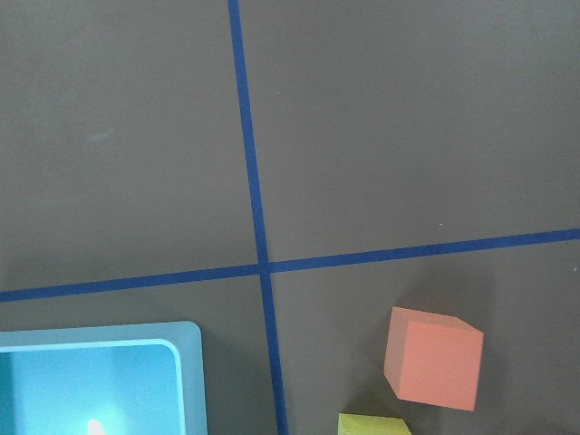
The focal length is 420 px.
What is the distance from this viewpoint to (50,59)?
360 mm

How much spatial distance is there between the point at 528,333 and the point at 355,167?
0.205m

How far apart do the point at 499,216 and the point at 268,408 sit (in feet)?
0.840

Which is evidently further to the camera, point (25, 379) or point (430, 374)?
point (25, 379)

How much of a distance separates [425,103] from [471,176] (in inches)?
2.87

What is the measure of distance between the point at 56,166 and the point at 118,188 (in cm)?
5.7

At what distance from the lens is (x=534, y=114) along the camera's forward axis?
0.356m

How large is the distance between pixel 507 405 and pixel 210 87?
0.370 meters

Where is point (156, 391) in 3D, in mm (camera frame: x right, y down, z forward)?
(-114, 147, 357)

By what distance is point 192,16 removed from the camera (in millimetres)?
358

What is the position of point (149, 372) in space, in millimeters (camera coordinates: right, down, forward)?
(-119, 130, 358)

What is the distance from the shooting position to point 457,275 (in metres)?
0.358

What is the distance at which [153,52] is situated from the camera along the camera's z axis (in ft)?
1.178

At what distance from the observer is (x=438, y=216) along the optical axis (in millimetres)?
358

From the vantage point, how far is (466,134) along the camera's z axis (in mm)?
357

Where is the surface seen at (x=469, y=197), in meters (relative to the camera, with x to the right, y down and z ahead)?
(0.153, -0.019, 0.357)

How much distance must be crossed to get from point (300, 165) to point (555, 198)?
21.9 centimetres

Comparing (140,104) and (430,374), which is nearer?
(430,374)

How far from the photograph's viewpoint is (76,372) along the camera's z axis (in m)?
0.359

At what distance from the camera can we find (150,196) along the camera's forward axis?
1.180 ft
